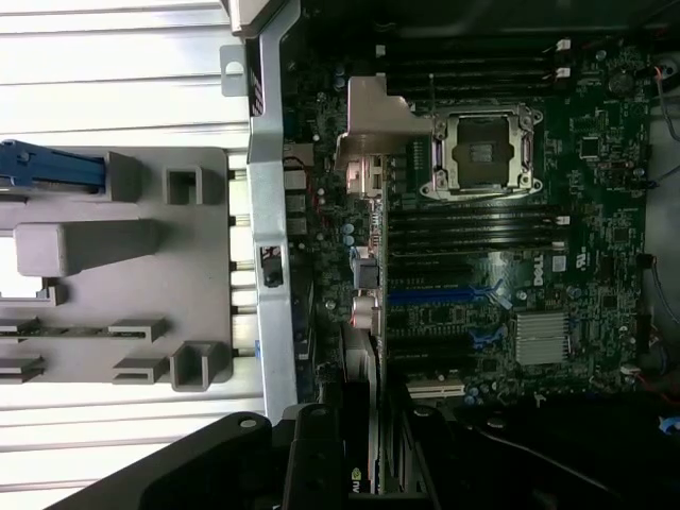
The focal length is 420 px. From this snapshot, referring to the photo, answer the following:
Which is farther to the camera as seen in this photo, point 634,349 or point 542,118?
point 634,349

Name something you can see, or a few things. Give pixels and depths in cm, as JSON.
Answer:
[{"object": "CPU socket", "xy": [483, 154], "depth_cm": 34.0}]

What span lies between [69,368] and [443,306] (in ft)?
1.10

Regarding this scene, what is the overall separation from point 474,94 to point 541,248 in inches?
5.46

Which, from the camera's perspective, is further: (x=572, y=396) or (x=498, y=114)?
(x=572, y=396)

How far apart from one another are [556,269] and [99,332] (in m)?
0.39

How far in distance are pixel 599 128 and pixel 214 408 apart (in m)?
0.41

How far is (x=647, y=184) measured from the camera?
1.125 feet

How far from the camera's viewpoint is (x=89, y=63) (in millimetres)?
346

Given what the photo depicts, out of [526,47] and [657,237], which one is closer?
[526,47]

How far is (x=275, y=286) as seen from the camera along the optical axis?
0.662ft

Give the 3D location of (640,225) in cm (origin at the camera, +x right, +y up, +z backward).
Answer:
(25.8, 3.0, -35.4)

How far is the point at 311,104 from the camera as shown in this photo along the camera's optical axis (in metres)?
0.34

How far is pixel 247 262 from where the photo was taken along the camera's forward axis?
1.216ft

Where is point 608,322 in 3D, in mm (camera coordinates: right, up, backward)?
(236, -54, -363)

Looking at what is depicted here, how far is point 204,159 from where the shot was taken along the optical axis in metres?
0.35

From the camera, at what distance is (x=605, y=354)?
1.200 ft

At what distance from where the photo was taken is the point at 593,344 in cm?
36.5
